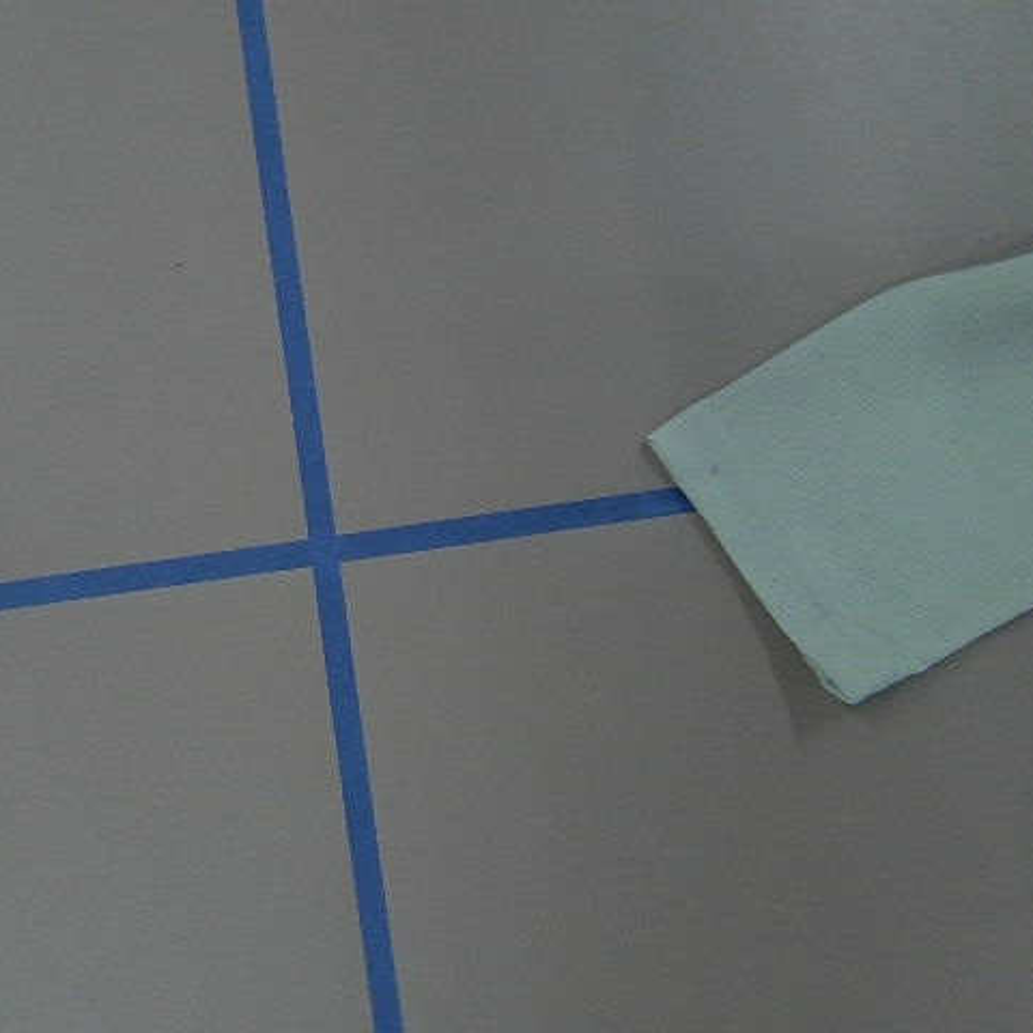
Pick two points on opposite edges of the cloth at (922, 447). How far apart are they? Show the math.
Actual size ≈ 12.3 cm
Edge pixels: (849, 313), (1015, 615)
Apparent size = √((1015 − 849)² + (615 − 313)²) = 345 px
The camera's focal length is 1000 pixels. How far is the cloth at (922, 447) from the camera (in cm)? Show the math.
Distance from the camera = focal length × actual size ÷ apparent size = 1000 × 12.3 ÷ 345 = 35.7 cm
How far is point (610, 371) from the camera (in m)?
0.368
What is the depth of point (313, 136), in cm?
37.8
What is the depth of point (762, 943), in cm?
34.9
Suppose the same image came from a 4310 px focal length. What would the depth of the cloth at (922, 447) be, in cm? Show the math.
Distance from the camera = focal length × actual size ÷ apparent size = 4310 × 12.3 ÷ 345 = 153.7 cm
